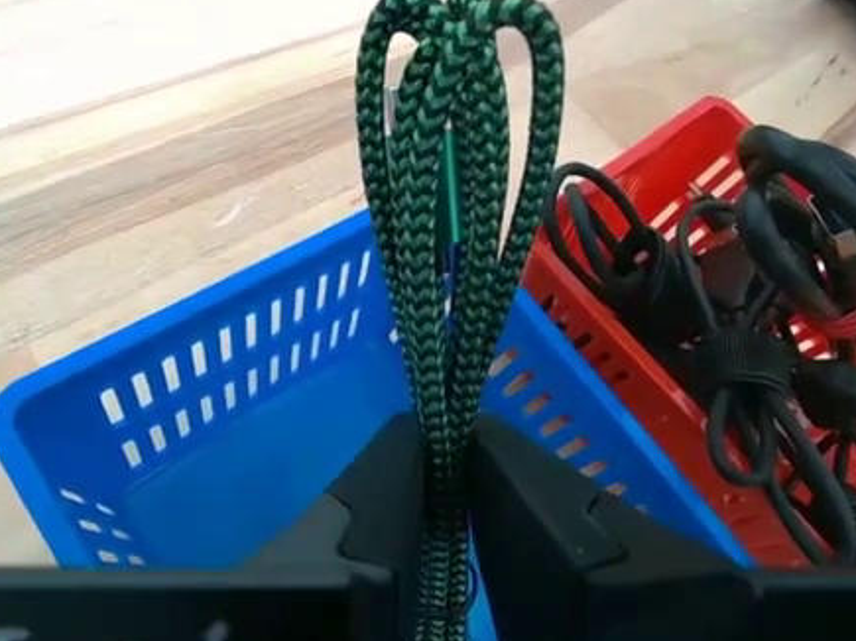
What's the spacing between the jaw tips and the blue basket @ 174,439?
The gap is 8.6 centimeters.
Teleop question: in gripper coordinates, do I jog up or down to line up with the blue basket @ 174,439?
Move down.
